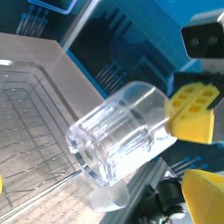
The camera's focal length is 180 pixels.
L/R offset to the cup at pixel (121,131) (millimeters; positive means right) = +26
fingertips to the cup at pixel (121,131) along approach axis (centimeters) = 6.5
